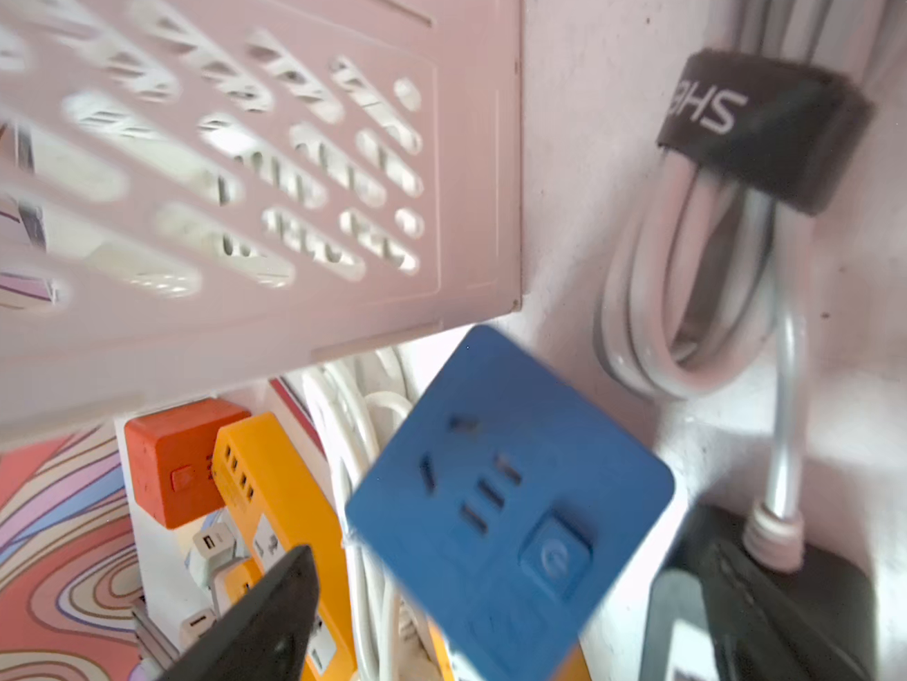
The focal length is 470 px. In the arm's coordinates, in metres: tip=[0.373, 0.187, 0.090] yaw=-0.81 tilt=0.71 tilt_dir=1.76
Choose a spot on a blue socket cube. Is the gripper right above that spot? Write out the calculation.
Blue socket cube: pixel (507, 500)
Spot straight below the gripper: (587, 504)
Gap right in the picture ≈ -0.019 m
Gap up in the picture ≈ -0.001 m
Picture right, in the arm's axes = (cos(yaw), sin(yaw)) = (cos(-0.81), sin(-0.81)) = (0.689, -0.724)
Picture up, in the arm's axes = (-sin(yaw), cos(yaw)) = (0.724, 0.689)
Move = gap right * picture right + gap up * picture up = -0.019 * (0.689, -0.724) + (-0.001) * (0.724, 0.689) = (-0.014, 0.013) m
Target = tip + move = (0.373, 0.187) + (-0.014, 0.013) = (0.359, 0.200) m
Distance to move = sqrt((-0.014)^2 + 0.013^2) = 0.019 m
Lined up (within 0.02 m)? 0.019 < 0.02, so yes
